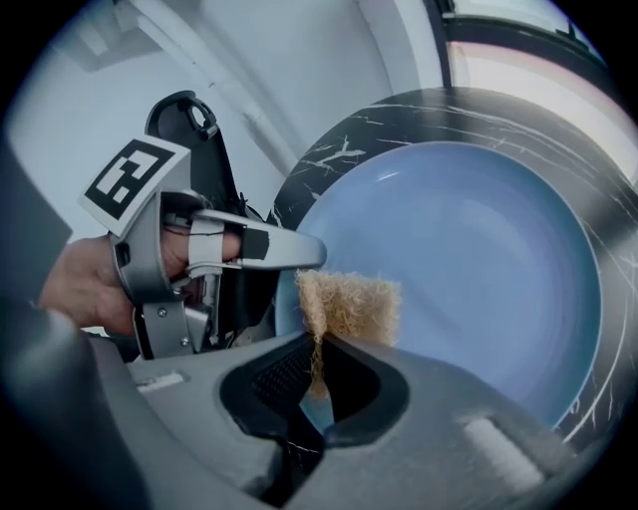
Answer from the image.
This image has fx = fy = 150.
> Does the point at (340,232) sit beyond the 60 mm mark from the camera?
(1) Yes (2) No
1
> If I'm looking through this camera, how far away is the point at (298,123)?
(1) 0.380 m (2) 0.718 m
2
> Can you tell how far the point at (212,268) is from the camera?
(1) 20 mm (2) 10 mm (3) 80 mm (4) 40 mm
3
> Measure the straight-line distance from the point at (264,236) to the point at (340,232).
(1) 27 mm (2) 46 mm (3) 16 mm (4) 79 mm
4
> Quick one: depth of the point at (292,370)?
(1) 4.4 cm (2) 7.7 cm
2
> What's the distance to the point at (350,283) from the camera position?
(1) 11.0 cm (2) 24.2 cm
1
